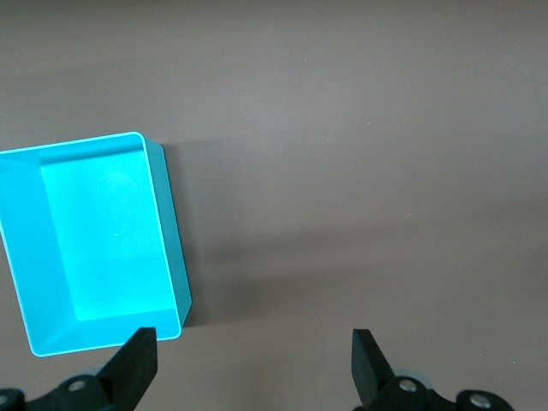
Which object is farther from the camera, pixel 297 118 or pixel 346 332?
pixel 346 332

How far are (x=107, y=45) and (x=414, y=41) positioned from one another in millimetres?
513

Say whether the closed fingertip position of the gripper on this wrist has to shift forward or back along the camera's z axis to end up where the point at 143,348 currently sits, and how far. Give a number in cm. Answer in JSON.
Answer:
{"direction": "back", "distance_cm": 2.8}

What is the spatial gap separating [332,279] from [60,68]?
595 millimetres

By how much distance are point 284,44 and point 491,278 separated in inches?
21.73

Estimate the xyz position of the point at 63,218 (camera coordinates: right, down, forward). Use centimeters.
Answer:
(-38.3, 1.7, 59.3)

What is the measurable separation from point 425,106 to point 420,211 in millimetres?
179

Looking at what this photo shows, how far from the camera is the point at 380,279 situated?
0.600 meters

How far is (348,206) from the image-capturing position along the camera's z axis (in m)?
0.583

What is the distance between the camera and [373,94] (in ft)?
1.830

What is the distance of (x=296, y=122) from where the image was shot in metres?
0.565

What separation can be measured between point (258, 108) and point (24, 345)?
623mm

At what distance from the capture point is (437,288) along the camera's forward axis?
60.1cm

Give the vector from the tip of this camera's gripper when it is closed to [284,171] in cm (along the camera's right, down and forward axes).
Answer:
(2.4, -12.7, 41.2)

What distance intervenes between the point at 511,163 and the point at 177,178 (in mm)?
581

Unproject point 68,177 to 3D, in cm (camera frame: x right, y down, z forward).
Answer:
(-36.9, -5.6, 58.3)

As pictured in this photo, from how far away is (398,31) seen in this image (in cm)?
54.4

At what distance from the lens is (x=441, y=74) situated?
21.75 inches

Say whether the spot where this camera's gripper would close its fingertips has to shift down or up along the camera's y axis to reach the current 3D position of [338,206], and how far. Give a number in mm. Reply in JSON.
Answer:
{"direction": "up", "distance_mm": 66}

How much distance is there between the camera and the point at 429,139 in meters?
0.567

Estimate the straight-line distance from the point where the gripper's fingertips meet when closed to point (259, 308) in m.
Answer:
0.462

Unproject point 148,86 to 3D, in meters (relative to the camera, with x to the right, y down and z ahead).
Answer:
(-0.217, -0.209, 0.560)

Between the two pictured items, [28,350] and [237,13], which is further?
[28,350]

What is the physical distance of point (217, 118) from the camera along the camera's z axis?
56.6 cm
